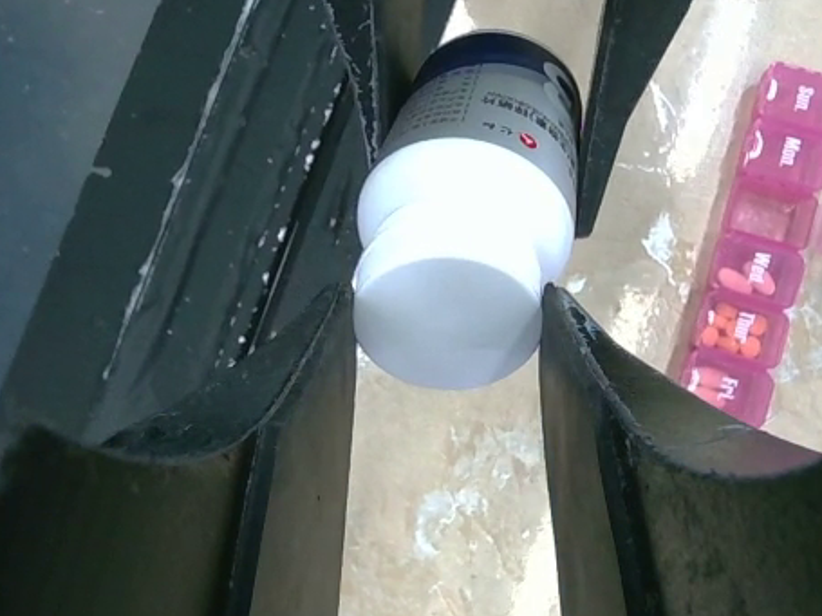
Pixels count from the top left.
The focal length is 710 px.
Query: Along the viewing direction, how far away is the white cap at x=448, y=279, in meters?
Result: Estimated at 0.135 meters.
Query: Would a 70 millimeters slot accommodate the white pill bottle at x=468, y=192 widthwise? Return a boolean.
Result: true
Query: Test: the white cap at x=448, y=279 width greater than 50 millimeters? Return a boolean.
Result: false
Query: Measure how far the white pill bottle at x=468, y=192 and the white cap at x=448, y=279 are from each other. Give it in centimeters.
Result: Straight line: 2.1 centimeters.
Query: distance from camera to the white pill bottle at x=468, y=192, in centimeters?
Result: 14.8 centimeters or so.
